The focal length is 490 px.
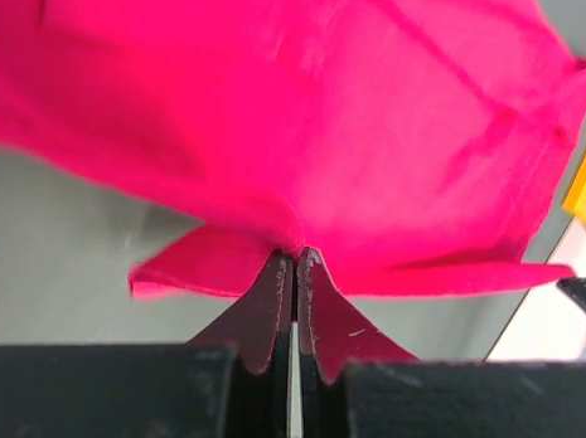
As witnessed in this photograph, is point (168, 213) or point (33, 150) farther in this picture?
point (168, 213)

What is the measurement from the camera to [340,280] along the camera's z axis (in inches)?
17.23

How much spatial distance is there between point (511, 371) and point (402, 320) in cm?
50.5

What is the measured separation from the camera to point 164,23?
280mm

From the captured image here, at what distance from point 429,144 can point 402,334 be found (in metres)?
0.21

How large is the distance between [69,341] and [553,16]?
544 millimetres

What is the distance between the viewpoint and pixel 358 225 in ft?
1.42

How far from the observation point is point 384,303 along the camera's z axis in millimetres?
493

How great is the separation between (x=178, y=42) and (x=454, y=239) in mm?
360

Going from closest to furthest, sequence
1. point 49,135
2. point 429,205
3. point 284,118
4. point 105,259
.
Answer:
point 49,135 → point 105,259 → point 284,118 → point 429,205

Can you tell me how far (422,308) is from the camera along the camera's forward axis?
53.4 centimetres

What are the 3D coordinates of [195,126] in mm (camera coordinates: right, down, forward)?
(-62, -60, 314)

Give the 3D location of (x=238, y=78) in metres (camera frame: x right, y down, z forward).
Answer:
(-0.036, -0.092, 0.319)

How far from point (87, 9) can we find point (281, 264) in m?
0.21

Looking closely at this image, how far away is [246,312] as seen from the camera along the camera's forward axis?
95mm

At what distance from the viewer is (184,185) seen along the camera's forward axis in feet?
1.00

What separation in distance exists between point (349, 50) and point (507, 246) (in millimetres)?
352

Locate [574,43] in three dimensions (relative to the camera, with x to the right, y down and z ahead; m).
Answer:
(0.319, -0.199, 0.545)

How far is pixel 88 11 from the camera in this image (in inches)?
10.08

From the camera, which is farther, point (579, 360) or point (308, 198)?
point (308, 198)

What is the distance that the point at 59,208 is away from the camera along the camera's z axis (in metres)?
0.28

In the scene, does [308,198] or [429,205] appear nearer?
[308,198]

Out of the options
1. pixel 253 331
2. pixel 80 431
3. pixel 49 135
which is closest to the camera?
pixel 80 431
